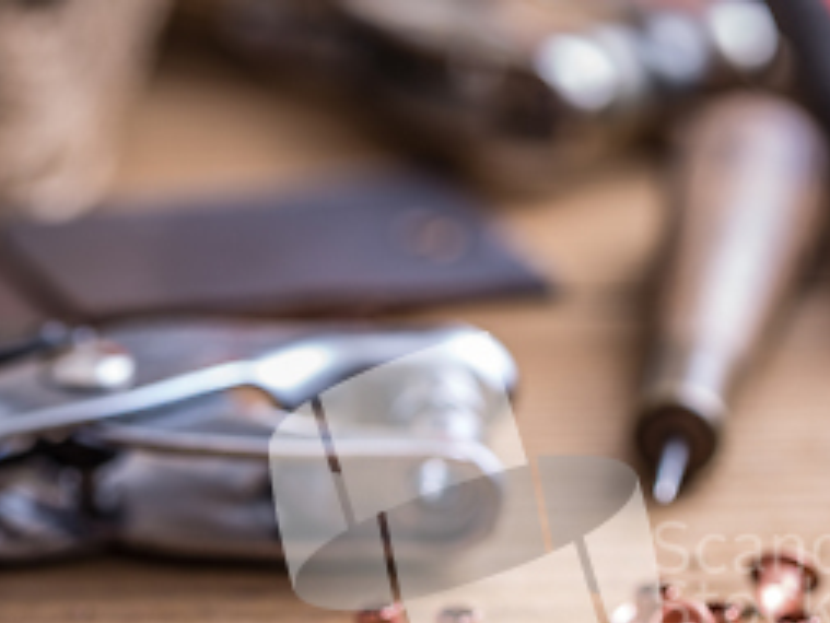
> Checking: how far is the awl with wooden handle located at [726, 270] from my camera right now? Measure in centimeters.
33.5
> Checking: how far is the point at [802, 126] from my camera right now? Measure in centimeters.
37.9
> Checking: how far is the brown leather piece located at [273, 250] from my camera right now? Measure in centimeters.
37.5
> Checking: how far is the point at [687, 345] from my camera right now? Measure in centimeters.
31.6
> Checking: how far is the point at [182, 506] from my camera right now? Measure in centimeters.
29.3
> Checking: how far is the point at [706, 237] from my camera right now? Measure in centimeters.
34.3
